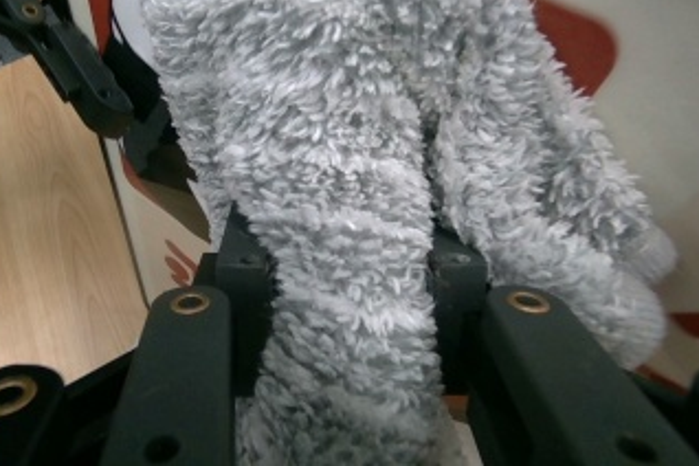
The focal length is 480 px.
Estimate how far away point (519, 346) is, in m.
0.06
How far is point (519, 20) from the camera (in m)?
0.07
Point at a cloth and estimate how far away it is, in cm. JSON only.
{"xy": [344, 137], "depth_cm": 7.7}
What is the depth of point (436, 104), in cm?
8.0
